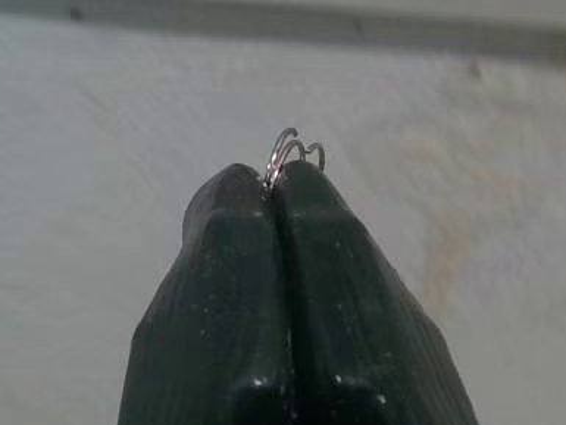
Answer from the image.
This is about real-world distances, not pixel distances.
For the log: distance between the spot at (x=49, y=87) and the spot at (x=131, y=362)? 14.2 cm
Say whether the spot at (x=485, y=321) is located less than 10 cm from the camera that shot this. no
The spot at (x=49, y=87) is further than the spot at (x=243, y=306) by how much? 11.8 cm
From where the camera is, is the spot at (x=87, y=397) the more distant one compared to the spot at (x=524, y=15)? yes
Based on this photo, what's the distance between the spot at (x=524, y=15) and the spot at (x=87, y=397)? 22.9 cm
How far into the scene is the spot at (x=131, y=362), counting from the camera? 6.5 cm
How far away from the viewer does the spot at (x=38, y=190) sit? 20.6 cm
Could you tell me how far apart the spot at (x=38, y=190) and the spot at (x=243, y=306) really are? 16.5 cm
